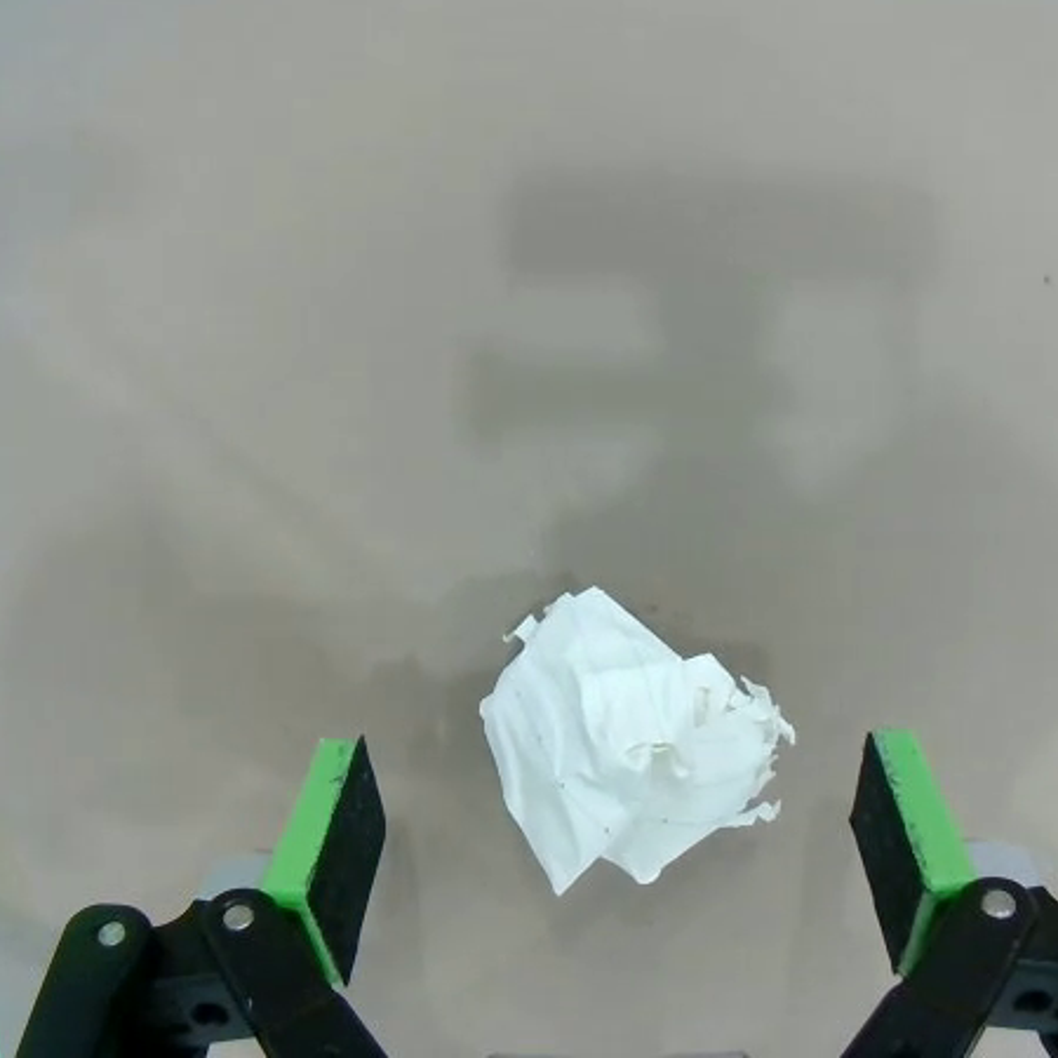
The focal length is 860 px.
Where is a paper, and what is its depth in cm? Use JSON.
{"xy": [633, 751], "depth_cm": 13.3}
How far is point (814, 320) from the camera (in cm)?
15.3
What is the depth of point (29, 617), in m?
0.17
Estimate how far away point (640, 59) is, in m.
0.15
